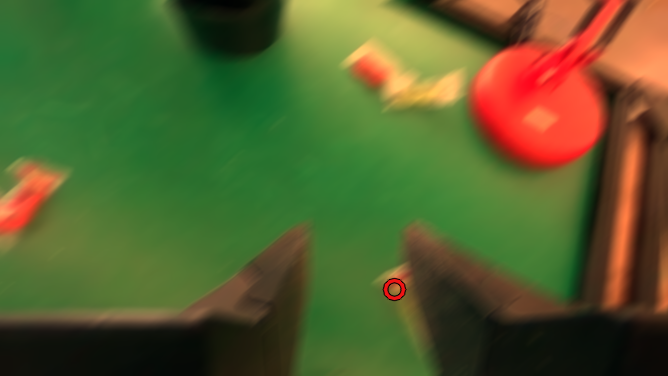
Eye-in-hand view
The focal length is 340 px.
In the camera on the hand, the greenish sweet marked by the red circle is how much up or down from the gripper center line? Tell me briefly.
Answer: 14.3 centimeters down in the tool frame.
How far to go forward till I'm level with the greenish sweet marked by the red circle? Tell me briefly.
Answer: 16.2 centimeters along the approach axis.
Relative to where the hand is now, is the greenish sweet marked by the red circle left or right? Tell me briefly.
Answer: Easy: right.
